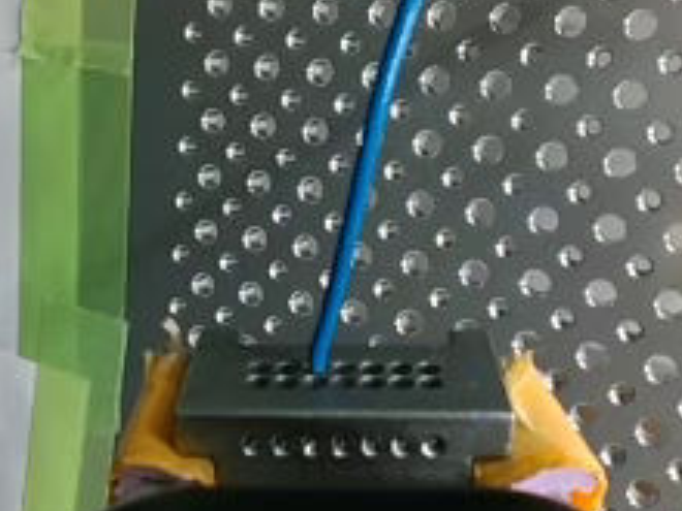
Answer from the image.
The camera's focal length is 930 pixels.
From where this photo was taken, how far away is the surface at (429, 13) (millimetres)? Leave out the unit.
296
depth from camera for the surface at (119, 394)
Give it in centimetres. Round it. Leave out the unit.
36
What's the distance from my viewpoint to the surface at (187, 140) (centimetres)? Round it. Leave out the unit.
34
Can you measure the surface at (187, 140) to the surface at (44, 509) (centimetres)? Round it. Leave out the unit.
17
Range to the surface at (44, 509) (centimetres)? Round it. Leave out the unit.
38
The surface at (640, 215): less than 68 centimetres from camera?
yes
